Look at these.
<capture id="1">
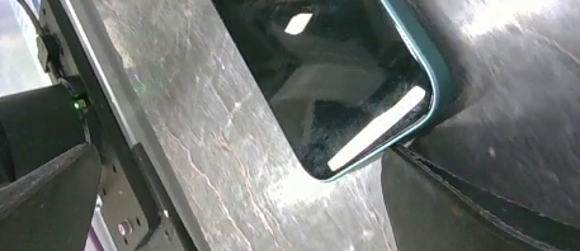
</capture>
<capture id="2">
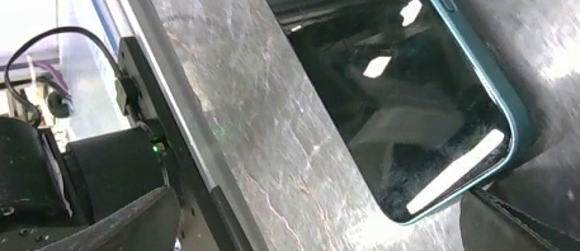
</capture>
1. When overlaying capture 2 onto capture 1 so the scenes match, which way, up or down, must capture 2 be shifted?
Up
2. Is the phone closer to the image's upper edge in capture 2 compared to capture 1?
No
